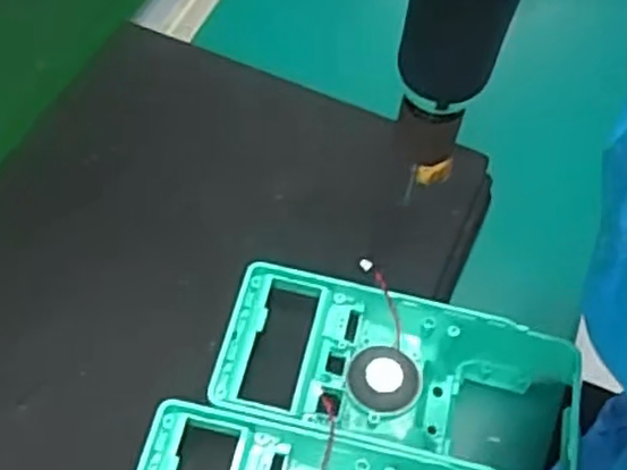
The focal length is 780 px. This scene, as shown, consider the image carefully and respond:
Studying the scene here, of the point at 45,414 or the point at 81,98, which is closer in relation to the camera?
the point at 45,414

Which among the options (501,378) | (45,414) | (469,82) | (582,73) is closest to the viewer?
(469,82)

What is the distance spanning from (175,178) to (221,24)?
0.576 feet

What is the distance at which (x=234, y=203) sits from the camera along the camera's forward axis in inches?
17.43

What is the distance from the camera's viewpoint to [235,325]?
14.74 inches

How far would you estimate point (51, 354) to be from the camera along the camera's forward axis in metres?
0.38

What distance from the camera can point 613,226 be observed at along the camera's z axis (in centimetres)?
25.9

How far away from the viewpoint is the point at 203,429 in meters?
0.35

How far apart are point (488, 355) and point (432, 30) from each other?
0.22m

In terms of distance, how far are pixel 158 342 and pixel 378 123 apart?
189 millimetres

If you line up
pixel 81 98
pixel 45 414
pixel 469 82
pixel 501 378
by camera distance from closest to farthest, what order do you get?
pixel 469 82 → pixel 45 414 → pixel 501 378 → pixel 81 98

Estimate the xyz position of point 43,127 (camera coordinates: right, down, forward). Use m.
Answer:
(-0.153, -0.060, 0.449)

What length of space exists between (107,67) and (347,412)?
0.26 meters

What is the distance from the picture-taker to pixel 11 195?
16.77 inches

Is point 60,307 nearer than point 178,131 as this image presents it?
Yes

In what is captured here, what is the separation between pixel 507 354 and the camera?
0.41 metres

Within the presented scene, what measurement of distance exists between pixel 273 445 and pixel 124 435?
0.07 meters

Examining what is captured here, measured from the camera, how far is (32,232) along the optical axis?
418 millimetres

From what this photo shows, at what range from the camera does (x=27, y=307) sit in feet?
1.28

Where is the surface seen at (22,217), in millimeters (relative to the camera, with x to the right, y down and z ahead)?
(-157, -9, 421)

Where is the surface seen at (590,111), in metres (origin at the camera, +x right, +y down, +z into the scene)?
(0.223, -0.098, 0.637)

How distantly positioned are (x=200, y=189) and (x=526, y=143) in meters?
0.31

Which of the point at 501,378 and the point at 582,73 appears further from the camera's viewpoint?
the point at 582,73
